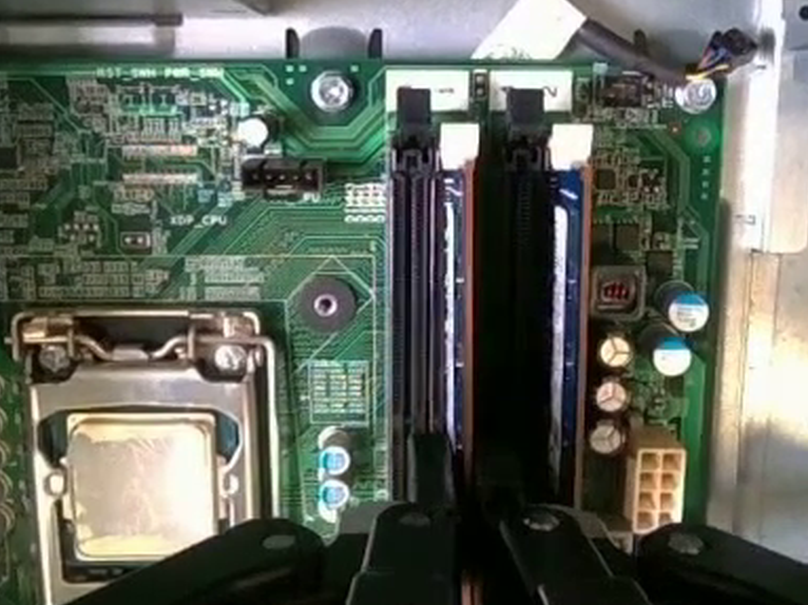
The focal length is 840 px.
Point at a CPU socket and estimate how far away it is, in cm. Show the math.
Position in the image: (152, 407)
Edge pixels: (33, 461), (274, 430)
Apparent span = √((274 - 33)² + (461 - 430)²) = 243 px
Actual span ≈ 5.0 cm
Depth = focal length × actual span / apparent span = 840 × 5.0 / 243 = 17.3 cm
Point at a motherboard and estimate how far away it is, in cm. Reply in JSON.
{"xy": [64, 319], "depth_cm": 16.8}
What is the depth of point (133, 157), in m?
0.166
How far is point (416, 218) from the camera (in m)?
0.156
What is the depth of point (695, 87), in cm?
16.4
